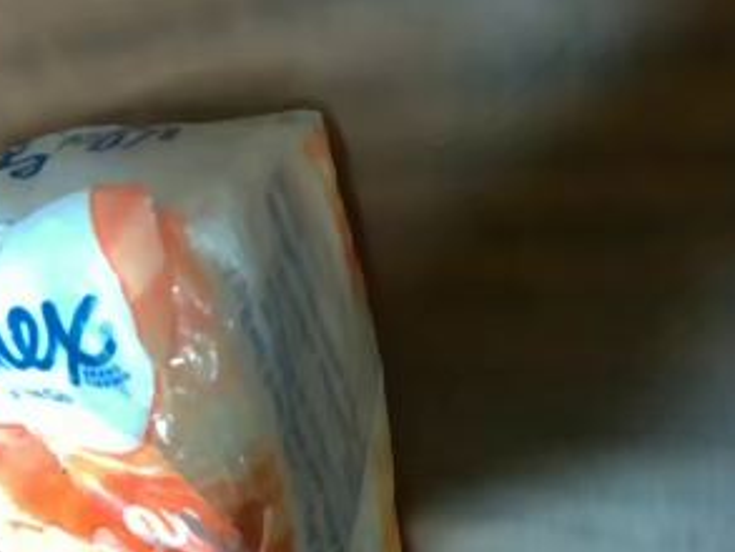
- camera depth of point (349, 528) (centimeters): 8
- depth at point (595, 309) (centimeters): 8
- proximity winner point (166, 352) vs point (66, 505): point (166, 352)
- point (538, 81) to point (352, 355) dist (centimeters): 3
